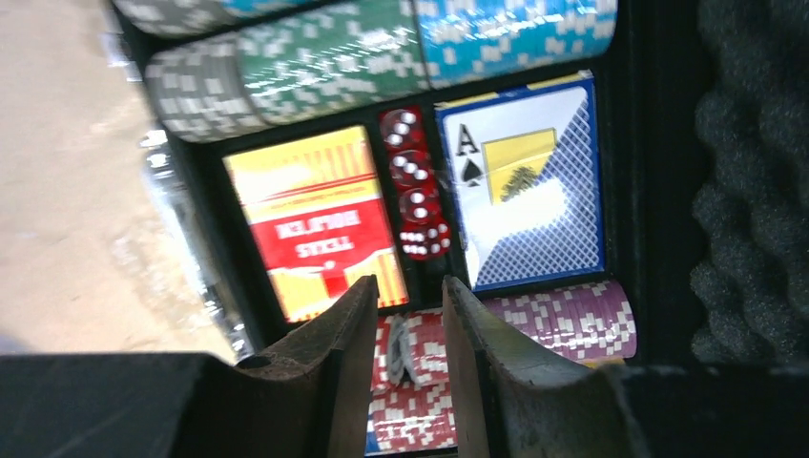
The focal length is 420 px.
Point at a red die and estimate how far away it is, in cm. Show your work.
Pixel: (425, 239)
Edges: (402, 245), (449, 234)
Size in pixels = √((449 - 402)² + (245 - 234)²) = 48 px
True size ≈ 2.3 cm
Depth = focal length × true size / size in pixels = 420 × 2.3 / 48 = 20.1 cm
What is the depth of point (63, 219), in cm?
23.6
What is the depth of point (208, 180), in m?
0.18
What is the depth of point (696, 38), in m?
0.15
